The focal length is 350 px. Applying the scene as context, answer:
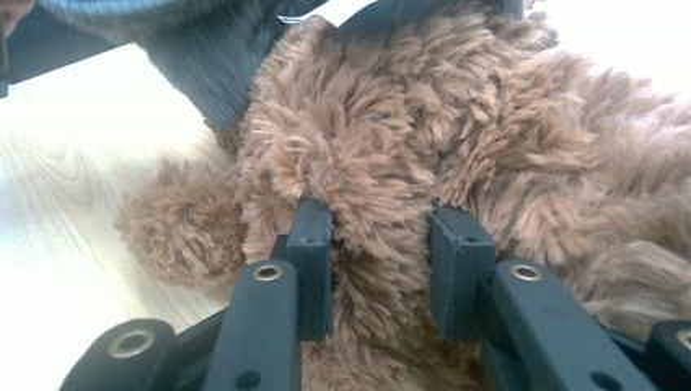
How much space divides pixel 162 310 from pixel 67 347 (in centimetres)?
4.3

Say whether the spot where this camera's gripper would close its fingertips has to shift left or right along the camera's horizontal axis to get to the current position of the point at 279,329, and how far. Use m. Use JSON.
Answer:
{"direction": "left", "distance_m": 0.019}

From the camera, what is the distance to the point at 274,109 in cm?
10.2

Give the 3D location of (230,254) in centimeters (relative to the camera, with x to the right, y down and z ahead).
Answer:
(-5.0, 2.6, 15.7)

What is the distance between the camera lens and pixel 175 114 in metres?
0.303

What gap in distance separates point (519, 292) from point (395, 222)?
3.4cm

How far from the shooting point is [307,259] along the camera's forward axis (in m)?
0.073

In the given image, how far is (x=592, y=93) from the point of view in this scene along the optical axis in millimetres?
89

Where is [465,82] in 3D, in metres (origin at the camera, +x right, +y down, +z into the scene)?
(0.031, -0.029, 0.090)

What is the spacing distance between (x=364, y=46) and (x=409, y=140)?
3.0 centimetres

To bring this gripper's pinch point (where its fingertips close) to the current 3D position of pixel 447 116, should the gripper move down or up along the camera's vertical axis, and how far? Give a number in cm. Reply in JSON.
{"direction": "up", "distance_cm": 2.9}

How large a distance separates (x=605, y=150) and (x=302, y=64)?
82mm

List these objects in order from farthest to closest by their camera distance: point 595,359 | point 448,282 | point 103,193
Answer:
point 103,193
point 448,282
point 595,359

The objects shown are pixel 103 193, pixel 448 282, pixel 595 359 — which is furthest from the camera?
pixel 103 193

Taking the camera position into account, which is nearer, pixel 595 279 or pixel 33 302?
pixel 595 279

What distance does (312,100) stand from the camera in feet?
0.325

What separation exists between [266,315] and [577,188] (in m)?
0.076

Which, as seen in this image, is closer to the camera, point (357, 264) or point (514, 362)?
point (514, 362)

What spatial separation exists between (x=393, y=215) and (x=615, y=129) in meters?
0.058

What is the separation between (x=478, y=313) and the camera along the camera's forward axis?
0.074m

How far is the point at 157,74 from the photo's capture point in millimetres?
371

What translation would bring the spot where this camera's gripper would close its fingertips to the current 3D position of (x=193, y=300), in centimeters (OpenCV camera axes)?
(-8.2, 4.2, 5.9)

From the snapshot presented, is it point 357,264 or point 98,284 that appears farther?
point 98,284

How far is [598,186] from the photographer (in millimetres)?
82

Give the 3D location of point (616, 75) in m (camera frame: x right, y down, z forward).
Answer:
(0.069, -0.031, 0.089)

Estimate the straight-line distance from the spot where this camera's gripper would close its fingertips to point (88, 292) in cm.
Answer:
16.2

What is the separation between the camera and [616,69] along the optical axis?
9.0 centimetres
